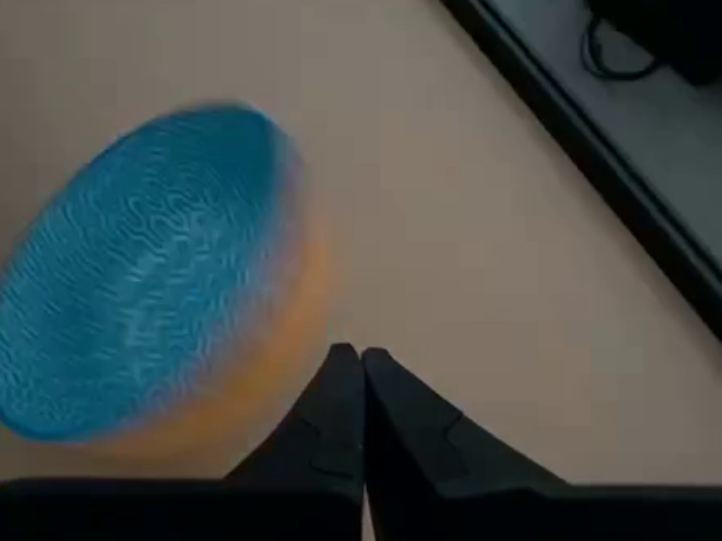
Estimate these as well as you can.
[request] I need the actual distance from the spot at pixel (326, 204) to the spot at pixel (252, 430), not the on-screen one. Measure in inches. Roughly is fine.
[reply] Around 5 inches, point to point.
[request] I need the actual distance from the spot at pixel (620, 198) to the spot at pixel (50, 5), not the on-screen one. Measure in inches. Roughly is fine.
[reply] Around 14 inches, point to point.
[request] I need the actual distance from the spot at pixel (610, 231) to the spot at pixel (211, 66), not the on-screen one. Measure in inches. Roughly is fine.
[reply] Around 10 inches, point to point.
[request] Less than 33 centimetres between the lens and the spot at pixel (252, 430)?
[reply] yes
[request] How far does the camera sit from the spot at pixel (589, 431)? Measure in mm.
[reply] Around 240 millimetres.
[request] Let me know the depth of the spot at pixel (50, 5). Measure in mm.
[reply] Maybe 287 millimetres.
